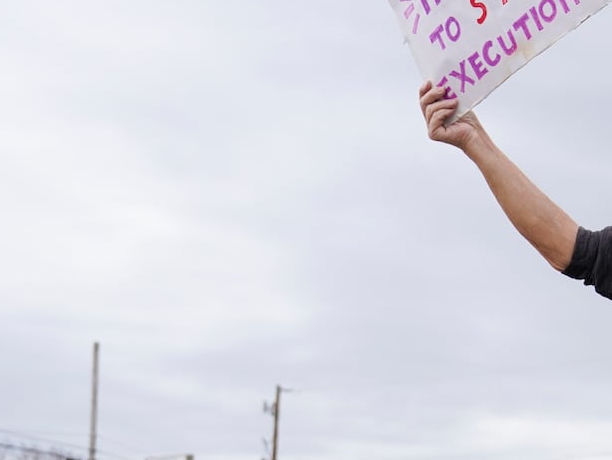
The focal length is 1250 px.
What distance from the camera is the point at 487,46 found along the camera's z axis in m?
3.61

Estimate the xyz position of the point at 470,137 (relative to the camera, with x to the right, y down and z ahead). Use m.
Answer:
(0.46, -0.25, 3.49)

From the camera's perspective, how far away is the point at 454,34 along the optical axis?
374cm

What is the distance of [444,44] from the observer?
376cm

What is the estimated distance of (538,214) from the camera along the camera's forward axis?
3.21 metres

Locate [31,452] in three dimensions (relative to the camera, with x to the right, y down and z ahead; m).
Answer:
(-9.97, 8.09, 45.63)

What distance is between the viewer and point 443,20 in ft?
12.5

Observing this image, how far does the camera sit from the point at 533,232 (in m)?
3.21

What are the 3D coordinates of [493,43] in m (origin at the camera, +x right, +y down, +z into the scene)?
(0.54, -0.53, 3.60)

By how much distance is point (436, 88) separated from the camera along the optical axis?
365cm

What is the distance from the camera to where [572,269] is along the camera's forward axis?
10.4 feet

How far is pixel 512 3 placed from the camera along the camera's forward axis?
3596 millimetres
